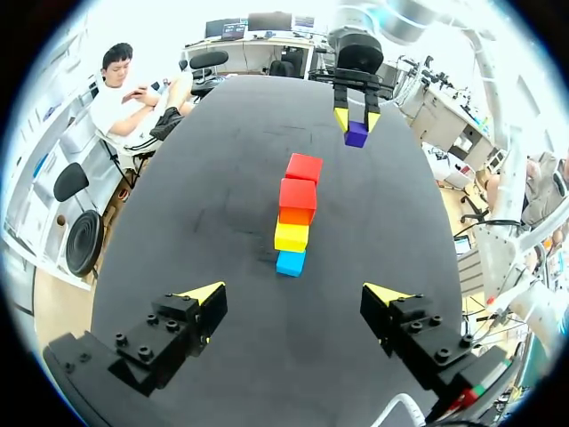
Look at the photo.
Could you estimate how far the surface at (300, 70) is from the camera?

The depth is 182.1 centimeters.

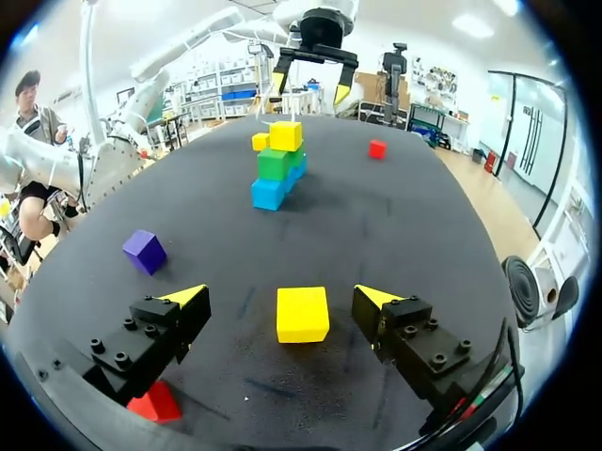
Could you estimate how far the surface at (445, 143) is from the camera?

The depth is 302.9 centimeters.

